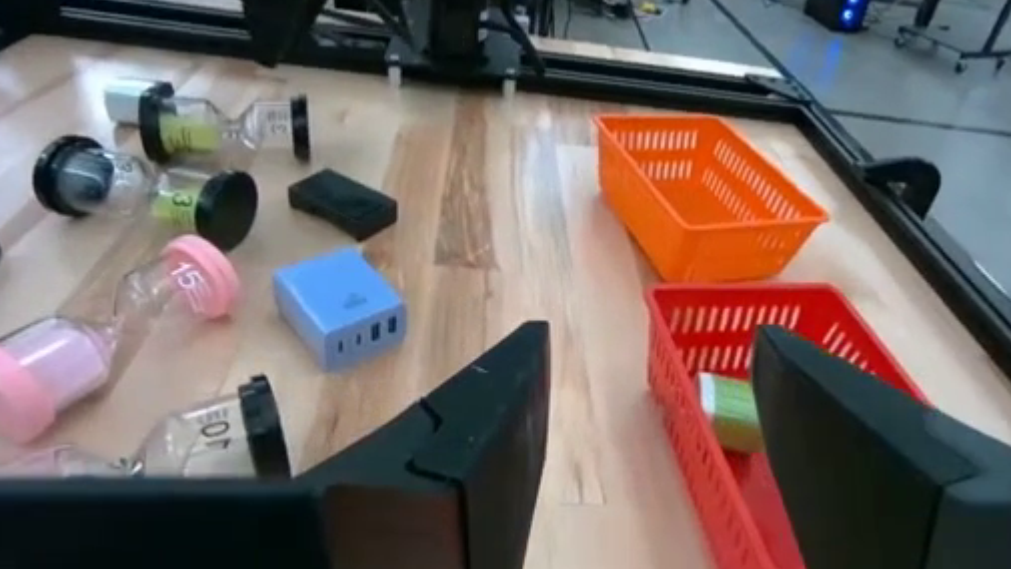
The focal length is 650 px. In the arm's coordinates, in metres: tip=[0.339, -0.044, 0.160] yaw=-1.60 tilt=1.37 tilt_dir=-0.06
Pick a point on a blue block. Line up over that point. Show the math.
Blue block: at (343, 301)
Spot straight below the gripper: below the picture
Error right in the picture ≈ -0.110 m
Error up in the picture ≈ 0.172 m
Picture right, in the arm's axes = (cos(yaw), sin(yaw)) = (cos(-1.60), sin(-1.60)) = (-0.029, -1.000)
Picture up, in the arm's axes = (-sin(yaw), cos(yaw)) = (1.000, -0.029)
Move = error right · picture right + error up · picture up = -0.110 · (-0.029, -1.000) + 0.172 · (1.000, -0.029) = (0.175, 0.105) m
Target = tip + move = (0.339, -0.044) + (0.175, 0.105) = (0.514, 0.061) m
Distance to move = √(0.175² + 0.105²) = 0.204 m
Lined up before the move (within 0.02 m)? 0.204 ≥ 0.02, so no
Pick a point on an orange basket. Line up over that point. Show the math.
Orange basket: at (711, 193)
Spot straight below the gripper: below the picture
Error right in the picture ≈ 0.115 m
Error up in the picture ≈ 0.382 m
Picture right, in the arm's axes = (cos(yaw), sin(yaw)) = (cos(-1.60), sin(-1.60)) = (-0.029, -1.000)
Picture up, in the arm's axes = (-sin(yaw), cos(yaw)) = (1.000, -0.029)
Move = error right · picture right + error up · picture up = 0.115 · (-0.029, -1.000) + 0.382 · (1.000, -0.029) = (0.379, -0.126) m
Target = tip + move = (0.339, -0.044) + (0.379, -0.126) = (0.718, -0.170) m
Distance to move = √(0.379² + (-0.126)²) = 0.399 m
Lined up before the move (within 0.02 m)? 0.399 ≥ 0.02, so no
